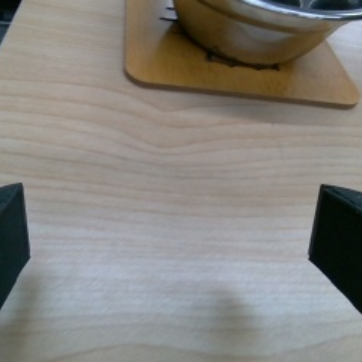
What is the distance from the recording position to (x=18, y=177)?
0.124 meters

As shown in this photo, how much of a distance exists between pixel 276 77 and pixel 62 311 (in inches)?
6.72

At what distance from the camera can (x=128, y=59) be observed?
0.181 m

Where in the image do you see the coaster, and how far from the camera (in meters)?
(243, 71), 0.196 meters

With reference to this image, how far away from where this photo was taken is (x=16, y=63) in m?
0.163

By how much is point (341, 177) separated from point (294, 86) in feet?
0.205

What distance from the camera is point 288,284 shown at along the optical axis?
12.6 centimetres

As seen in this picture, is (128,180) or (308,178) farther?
(308,178)

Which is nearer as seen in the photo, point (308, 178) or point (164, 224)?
point (164, 224)

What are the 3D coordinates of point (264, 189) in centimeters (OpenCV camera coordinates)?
(3.6, 0.4, 15.1)

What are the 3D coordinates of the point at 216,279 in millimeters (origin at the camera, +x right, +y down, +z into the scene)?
(12, 36, 120)

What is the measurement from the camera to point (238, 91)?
184 mm

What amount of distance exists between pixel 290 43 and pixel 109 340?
0.164m

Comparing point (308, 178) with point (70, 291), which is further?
point (308, 178)

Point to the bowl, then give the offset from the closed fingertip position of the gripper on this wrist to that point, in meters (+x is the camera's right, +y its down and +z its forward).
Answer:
[273,26], offset (0.048, -0.080, 0.049)

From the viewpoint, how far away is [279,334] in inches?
4.50

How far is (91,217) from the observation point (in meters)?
0.122

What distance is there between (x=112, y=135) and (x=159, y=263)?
6.4 centimetres

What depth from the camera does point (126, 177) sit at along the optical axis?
0.137m
